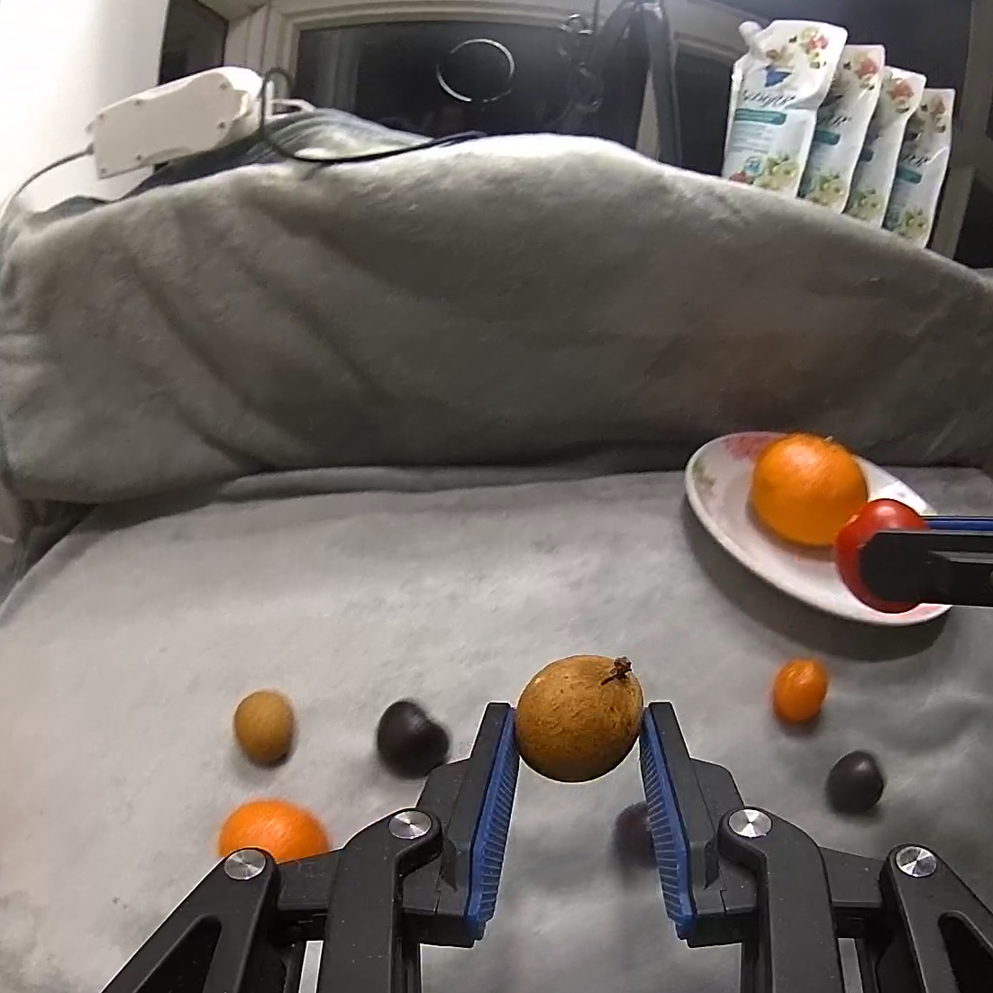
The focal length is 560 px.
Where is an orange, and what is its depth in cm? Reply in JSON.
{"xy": [807, 483], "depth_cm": 28.0}
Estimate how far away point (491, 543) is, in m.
0.287
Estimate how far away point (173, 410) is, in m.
0.244
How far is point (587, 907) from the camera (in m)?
0.156
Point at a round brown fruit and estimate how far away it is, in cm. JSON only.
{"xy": [578, 715], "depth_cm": 10.6}
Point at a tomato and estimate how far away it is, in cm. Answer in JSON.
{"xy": [878, 516], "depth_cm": 14.0}
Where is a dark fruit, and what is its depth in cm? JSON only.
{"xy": [412, 743], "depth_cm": 18.0}
